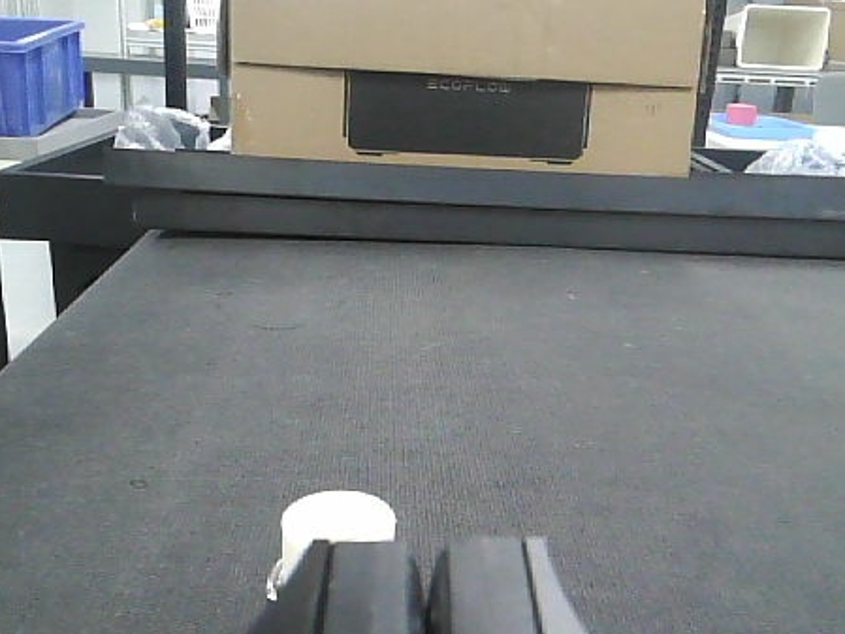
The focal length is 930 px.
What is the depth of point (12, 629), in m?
0.355
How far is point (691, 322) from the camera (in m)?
0.740
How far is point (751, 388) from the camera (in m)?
0.616
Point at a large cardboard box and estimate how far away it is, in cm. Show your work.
Pixel: (386, 46)
Opposite edges: (230, 38), (696, 62)
Size in pixels = √((696 − 230)² + (62 − 38)²) = 467 px
True size ≈ 44.5 cm
Distance = focal length × true size / size in pixels = 930 × 44.5 / 467 = 88.6 cm
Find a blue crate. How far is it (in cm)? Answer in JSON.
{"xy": [6, 74], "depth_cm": 127.9}
